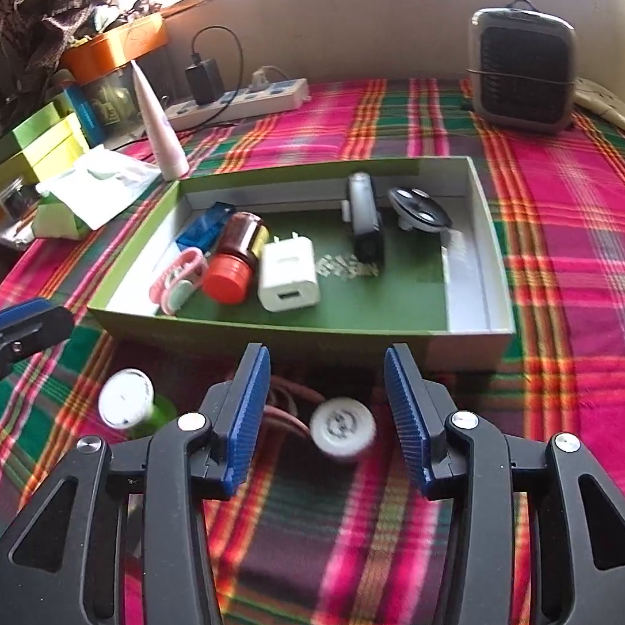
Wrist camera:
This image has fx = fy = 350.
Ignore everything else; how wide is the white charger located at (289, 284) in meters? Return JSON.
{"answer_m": 0.033}

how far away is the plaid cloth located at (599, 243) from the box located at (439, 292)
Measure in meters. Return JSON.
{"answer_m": 0.135}

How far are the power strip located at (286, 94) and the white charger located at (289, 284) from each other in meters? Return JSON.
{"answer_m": 0.349}

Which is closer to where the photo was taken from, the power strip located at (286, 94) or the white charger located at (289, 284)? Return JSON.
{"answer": "white charger"}

